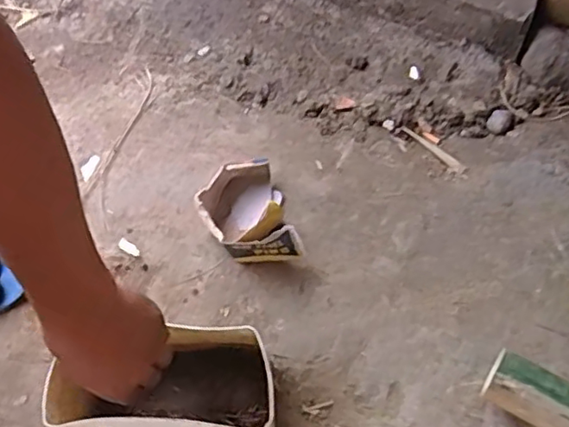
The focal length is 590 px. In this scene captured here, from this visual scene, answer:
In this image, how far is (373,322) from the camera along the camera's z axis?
666 mm

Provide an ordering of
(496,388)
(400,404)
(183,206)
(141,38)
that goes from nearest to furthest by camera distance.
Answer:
(496,388) < (400,404) < (183,206) < (141,38)

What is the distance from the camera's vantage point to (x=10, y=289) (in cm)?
71.0

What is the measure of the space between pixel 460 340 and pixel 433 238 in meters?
0.14

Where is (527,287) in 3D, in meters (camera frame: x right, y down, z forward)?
(0.286, 0.087, 0.680)

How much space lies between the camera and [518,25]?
34.26 inches

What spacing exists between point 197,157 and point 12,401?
362 millimetres

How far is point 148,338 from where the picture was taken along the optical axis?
0.48 m

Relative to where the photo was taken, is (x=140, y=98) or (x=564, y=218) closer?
(x=564, y=218)

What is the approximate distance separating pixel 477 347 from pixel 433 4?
53.1 cm

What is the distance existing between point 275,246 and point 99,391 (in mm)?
256

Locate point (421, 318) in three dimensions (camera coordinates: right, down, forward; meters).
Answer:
(0.156, 0.119, 0.663)

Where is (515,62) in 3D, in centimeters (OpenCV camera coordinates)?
(35.5, -23.2, 89.3)

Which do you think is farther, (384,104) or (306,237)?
(384,104)

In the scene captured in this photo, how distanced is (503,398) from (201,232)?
393 mm

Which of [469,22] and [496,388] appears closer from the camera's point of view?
[496,388]

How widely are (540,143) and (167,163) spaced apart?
1.695ft

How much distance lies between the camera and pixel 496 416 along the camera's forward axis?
59.5 cm

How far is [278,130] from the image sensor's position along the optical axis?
2.749ft

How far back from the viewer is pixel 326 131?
0.85 meters

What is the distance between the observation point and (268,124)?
2.773ft

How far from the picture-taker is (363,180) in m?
0.78

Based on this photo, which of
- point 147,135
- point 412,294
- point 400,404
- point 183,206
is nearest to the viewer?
point 400,404
